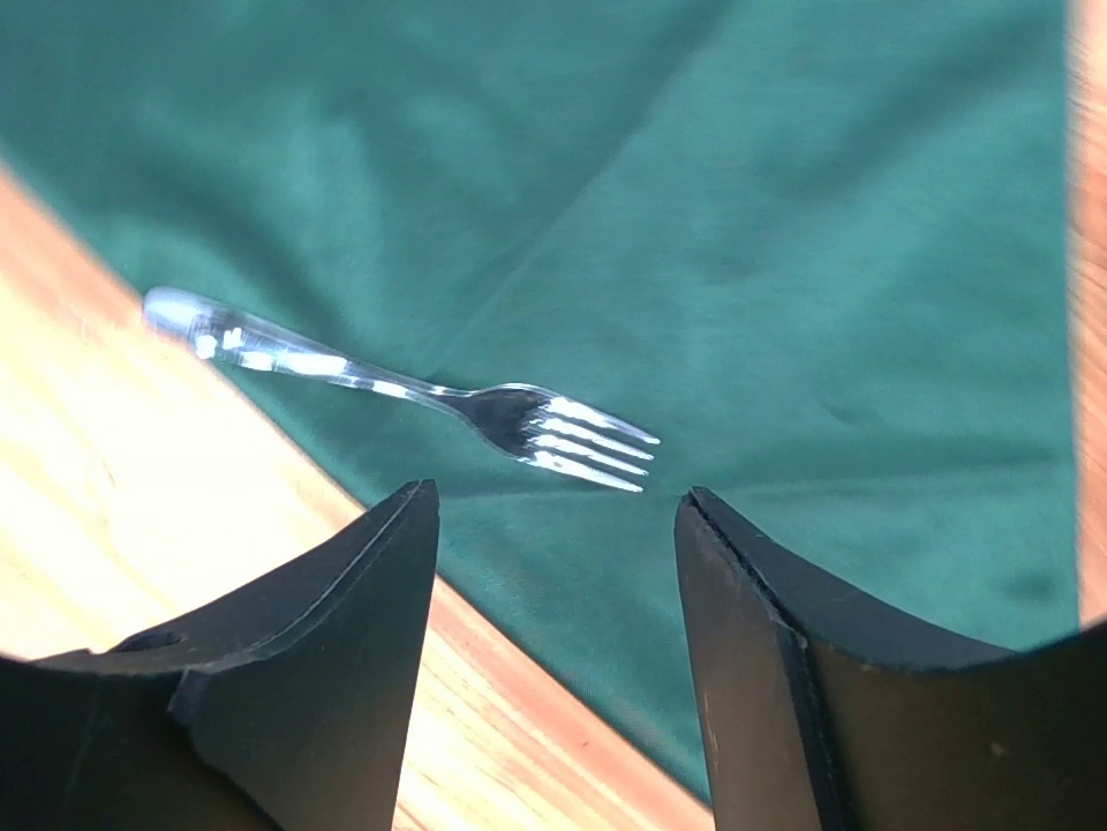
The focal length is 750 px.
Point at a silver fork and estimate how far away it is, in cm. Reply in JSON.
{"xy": [547, 431], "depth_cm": 24.0}
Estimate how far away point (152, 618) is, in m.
0.245
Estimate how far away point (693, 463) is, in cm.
24.1
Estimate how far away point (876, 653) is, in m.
0.063
